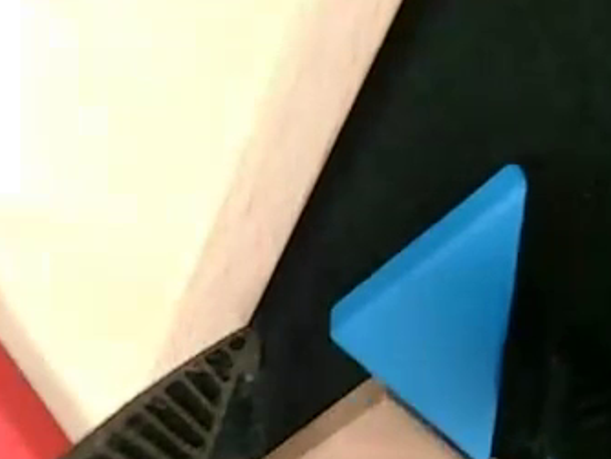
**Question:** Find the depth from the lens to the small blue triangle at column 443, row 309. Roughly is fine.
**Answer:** Roughly 11 centimetres.

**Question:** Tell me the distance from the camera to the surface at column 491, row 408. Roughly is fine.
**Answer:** Roughly 12 centimetres.

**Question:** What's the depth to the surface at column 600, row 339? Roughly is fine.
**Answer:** Roughly 12 centimetres.

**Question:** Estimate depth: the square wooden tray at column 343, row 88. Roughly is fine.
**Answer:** Roughly 10 centimetres.

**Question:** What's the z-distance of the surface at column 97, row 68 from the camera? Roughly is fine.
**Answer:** Roughly 11 centimetres.

